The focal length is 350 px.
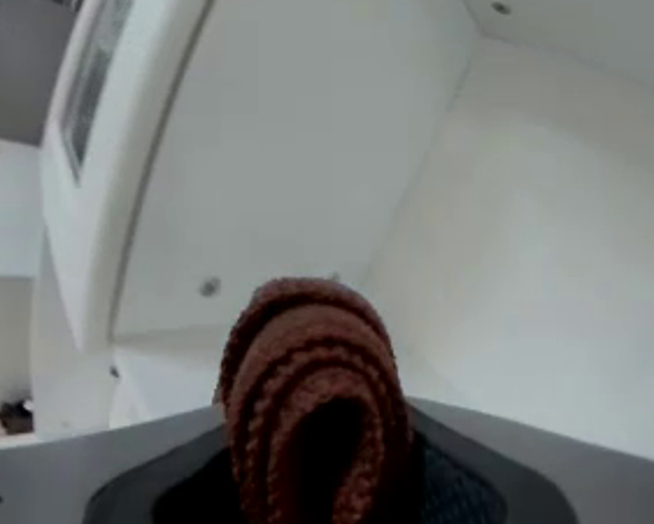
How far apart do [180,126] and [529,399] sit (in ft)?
1.049

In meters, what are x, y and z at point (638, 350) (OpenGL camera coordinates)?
(0.235, -0.074, -0.212)

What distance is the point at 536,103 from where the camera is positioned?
252 millimetres

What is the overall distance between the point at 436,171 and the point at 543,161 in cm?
9.6

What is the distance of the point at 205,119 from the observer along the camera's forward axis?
0.159m

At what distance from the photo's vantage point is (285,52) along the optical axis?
0.165 m

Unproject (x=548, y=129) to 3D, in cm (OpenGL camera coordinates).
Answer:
(18.5, 10.7, -24.8)

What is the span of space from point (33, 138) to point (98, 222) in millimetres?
2426

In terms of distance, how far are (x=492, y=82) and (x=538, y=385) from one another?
0.267 m

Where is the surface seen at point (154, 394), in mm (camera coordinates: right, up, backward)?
(-90, -71, -171)

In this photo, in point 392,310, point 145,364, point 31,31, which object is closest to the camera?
point 145,364

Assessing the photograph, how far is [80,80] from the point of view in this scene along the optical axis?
0.256m

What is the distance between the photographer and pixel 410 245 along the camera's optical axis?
329 mm

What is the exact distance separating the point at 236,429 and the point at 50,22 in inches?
98.78

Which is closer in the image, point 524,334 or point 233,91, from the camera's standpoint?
point 233,91

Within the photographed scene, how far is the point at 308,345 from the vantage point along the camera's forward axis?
0.224 feet

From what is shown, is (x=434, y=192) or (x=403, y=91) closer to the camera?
(x=403, y=91)

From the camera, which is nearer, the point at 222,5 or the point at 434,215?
the point at 222,5

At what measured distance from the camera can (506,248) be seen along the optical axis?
0.276 m

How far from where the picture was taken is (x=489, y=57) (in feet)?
0.891

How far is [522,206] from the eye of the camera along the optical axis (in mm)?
266

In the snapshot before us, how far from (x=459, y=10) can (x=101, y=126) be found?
27.9 cm

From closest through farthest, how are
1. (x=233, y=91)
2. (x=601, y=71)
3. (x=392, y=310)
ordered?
(x=233, y=91) < (x=601, y=71) < (x=392, y=310)
